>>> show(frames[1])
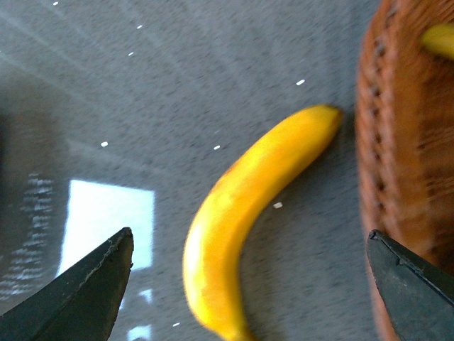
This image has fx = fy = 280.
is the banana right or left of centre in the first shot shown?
right
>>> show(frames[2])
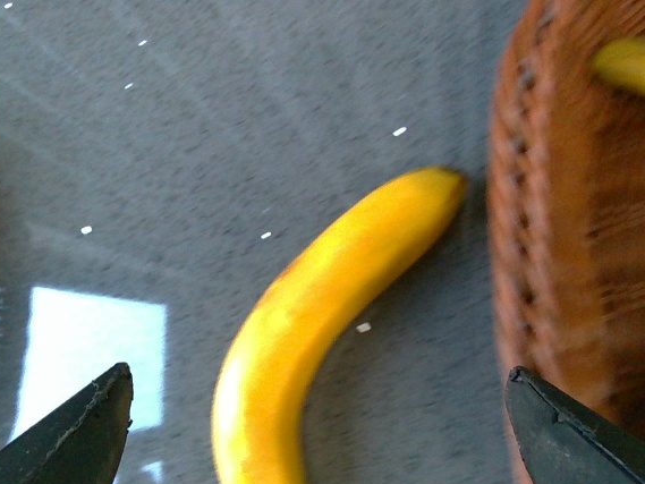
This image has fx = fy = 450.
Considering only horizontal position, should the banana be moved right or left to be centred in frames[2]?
left
